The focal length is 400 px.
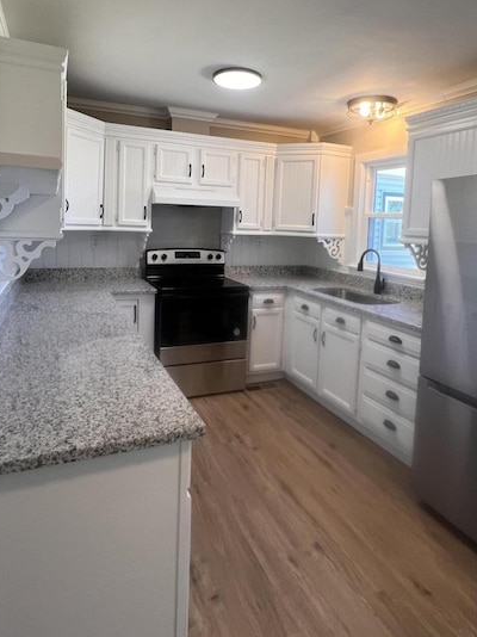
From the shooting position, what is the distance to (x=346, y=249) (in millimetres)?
3751

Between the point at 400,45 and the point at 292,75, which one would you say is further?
the point at 292,75

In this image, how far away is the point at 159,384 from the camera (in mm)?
1371

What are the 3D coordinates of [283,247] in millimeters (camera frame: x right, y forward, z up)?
(463, 4153, 766)

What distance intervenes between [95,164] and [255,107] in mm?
1371

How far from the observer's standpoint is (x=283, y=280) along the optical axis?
12.6 ft

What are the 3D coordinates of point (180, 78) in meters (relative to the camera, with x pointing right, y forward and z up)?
(-0.39, 2.48, 1.61)

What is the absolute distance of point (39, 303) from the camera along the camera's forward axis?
2.46m

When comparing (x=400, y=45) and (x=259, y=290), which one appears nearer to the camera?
(x=400, y=45)

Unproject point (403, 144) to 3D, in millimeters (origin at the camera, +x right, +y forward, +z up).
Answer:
(1296, 3025, 1375)

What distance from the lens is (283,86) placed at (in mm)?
2580

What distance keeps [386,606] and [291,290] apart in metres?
2.29

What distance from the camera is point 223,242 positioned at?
12.5 feet

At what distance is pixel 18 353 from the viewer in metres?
1.61

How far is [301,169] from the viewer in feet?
11.6

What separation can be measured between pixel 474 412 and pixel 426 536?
0.66 metres

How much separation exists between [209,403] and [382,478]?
1.38 m

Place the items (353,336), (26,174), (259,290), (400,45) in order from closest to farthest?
(26,174)
(400,45)
(353,336)
(259,290)

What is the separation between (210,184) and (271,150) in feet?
2.22

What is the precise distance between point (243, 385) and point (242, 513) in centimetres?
149

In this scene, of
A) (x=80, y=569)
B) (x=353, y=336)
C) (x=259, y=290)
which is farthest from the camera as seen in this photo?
(x=259, y=290)

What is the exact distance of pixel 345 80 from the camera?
7.98 feet
